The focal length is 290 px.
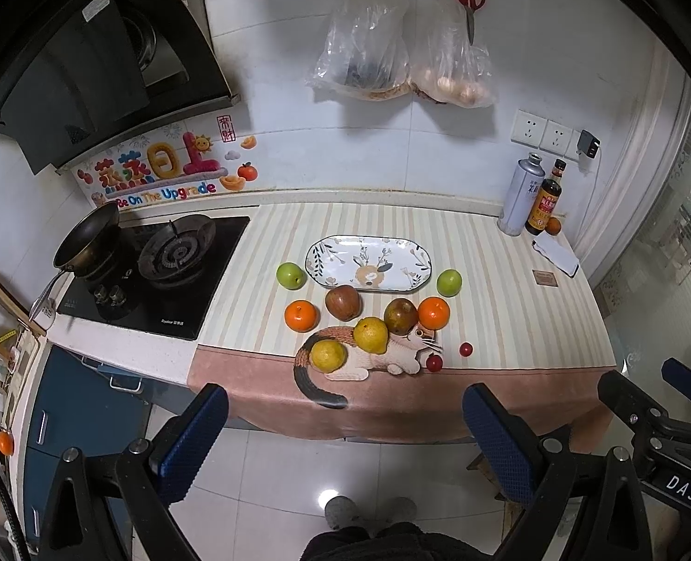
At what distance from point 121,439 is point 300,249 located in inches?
48.55

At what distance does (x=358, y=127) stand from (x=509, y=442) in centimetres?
71.1

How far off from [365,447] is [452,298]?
0.846m

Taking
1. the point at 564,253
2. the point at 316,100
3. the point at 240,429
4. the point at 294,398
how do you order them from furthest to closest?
1. the point at 240,429
2. the point at 564,253
3. the point at 316,100
4. the point at 294,398

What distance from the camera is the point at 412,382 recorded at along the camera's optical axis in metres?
0.477

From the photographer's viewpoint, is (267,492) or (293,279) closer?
(293,279)

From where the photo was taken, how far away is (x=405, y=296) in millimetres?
595

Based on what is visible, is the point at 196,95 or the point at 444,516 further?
the point at 444,516

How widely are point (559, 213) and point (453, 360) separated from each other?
0.655 meters

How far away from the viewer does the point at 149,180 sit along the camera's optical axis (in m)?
0.767

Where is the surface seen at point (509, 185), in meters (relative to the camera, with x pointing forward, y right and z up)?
(0.692, 0.473, 0.283)

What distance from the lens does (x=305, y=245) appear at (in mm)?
707

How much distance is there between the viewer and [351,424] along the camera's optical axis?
1.617 ft

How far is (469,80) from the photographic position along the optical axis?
16.43 inches

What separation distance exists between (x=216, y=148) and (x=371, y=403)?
0.760m

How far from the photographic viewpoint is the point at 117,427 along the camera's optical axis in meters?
0.843

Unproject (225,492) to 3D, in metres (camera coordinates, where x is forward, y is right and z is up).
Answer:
(0.930, -0.545, -0.939)

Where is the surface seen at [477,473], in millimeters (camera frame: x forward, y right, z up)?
(949, 595, -846)

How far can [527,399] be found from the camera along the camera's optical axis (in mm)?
431

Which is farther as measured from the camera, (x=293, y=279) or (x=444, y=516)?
(x=444, y=516)

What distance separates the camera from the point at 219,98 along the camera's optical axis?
1.602 ft

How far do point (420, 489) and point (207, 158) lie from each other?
145.7 cm

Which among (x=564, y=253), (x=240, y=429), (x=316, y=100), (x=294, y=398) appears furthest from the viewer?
(x=240, y=429)
